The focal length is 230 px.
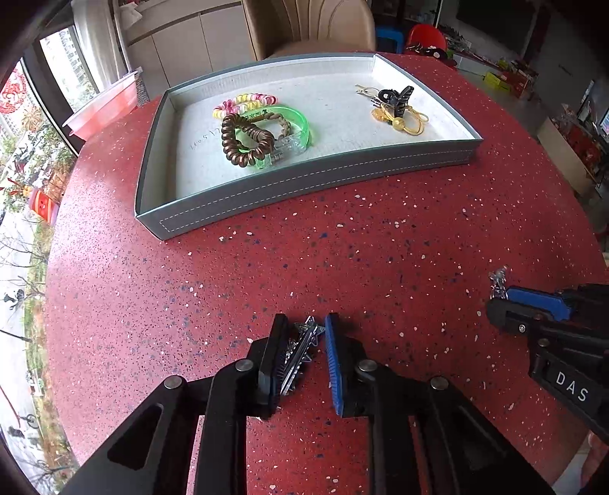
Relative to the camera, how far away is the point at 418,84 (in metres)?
0.197

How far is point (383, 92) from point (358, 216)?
0.479 feet

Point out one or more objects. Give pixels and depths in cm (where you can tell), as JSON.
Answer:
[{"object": "beaded bracelet", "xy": [243, 102]}, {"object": "silver rhinestone hair clip", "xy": [300, 348], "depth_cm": 12.1}, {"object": "green bangle", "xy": [293, 126]}, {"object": "brown coil hair tie", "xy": [243, 144]}, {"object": "beige chair", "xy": [308, 27]}, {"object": "grey tray", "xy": [304, 187], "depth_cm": 15.5}]

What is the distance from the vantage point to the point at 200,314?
13.2cm

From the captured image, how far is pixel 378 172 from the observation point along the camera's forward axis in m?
0.163

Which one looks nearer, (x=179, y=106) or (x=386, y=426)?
(x=386, y=426)

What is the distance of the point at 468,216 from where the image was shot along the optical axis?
0.160 m

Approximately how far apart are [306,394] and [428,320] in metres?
0.086

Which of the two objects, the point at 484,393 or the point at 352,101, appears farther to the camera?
the point at 352,101

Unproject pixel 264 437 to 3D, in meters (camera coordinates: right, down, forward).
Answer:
(-0.024, 0.101, 0.104)

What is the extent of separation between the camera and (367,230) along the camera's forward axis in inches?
6.07

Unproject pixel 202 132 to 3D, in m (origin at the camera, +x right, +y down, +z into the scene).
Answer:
(-0.107, -0.130, 0.195)

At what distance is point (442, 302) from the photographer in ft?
0.439

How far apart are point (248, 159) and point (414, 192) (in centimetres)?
12.8

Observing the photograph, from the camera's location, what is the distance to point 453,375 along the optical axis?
0.115 metres

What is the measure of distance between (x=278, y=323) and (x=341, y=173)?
107mm

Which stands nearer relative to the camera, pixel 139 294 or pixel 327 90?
pixel 139 294

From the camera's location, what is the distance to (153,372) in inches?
4.55
